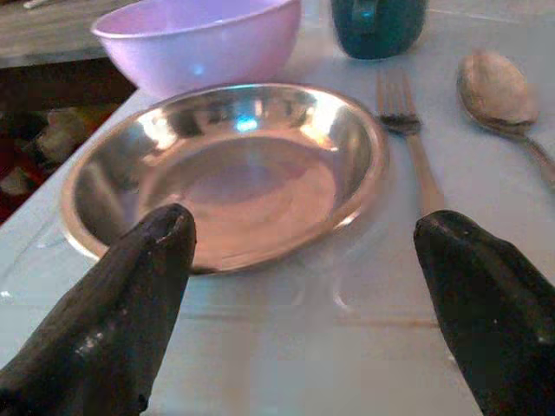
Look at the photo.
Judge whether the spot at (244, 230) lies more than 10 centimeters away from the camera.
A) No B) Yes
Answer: B)
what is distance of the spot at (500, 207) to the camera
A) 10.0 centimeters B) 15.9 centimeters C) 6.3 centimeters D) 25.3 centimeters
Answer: B)
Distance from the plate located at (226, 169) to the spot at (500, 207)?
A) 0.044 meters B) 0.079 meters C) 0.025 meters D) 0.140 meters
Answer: D)
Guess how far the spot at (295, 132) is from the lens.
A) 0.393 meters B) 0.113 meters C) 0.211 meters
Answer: C)
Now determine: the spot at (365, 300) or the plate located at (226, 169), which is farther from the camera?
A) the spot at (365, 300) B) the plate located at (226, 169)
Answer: B)
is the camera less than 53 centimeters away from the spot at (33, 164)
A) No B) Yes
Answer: A)
